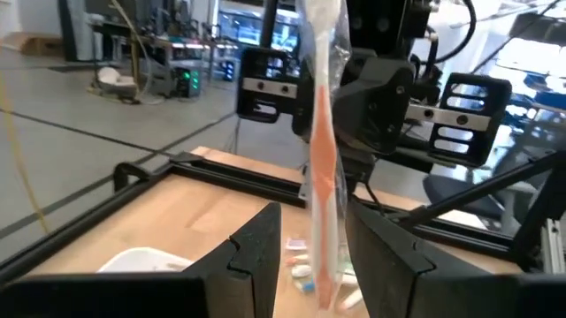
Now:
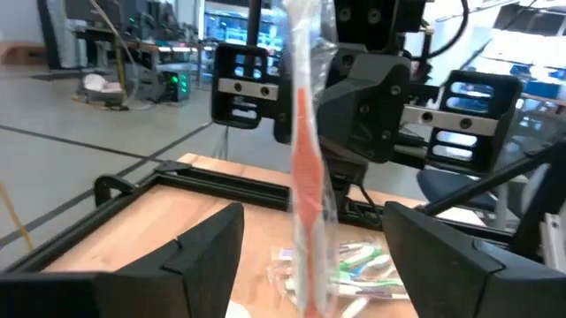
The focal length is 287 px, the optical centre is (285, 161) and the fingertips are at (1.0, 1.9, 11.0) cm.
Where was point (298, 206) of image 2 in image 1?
[316, 180]
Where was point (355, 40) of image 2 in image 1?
[365, 45]
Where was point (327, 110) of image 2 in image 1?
[340, 106]
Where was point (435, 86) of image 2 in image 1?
[438, 87]
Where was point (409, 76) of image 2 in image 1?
[413, 78]
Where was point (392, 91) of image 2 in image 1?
[397, 90]
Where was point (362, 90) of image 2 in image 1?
[371, 89]
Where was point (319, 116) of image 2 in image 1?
[334, 109]
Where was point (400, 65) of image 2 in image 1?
[404, 68]
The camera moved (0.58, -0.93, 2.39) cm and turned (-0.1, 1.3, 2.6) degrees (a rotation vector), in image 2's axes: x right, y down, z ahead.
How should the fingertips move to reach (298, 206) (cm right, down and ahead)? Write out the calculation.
Same point in image 1: (316, 180)
Lens distortion: small
Without the rotation = (316, 180) rotated by (0.1, -1.3, -2.6) degrees = (310, 178)
Disparity in y = 178 - 206 = -28 px
Pixels from centre = 178 - 161 = 17 px
Depth = (focal length * move down - pixels from centre * move ahead) / disparity = (287 * (-0.93) - 17 * 2.39) / (-28) = (-266.91 - 40.63) / (-28) = -307.54 / (-28) = 11.0 cm
Right of the camera = (x - centre x) * depth / focal length = (298 - 285) * 11.0 / 287 = 0.5 cm
Down from the camera = (y - centre y) * depth / focal length = (206 - 161) * 11.0 / 287 = 1.7 cm
Offset = (right, down, depth) - fingertips = (0.5, 1.7, 11.0) - (1.0, 1.9, 11.0) = (-0.5, -0.2, 0.0) cm
Between the fingers? yes
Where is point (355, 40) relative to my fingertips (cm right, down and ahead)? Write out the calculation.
Same point in image 1: (365, 45)
Lens distortion: small
Without the rotation = (365, 45) rotated by (0.1, -1.3, -2.6) degrees = (353, 42)
Disparity in x = 353 - 355 = -2 px, too small to triangulate
Depth ≈ 19.3 cm
Right of the camera = (x - centre x) * depth / focal length = (355 - 285) * 19.3 / 287 = 4.7 cm
Down from the camera = (y - centre y) * depth / focal length = (40 - 161) * 19.3 / 287 = -8.1 cm
Offset = (right, down, depth) - fingertips = (4.7, -8.1, 19.3) - (1.0, 1.9, 11.0) = (3.7, -10.0, 8.3) cm
Between the fingers? no
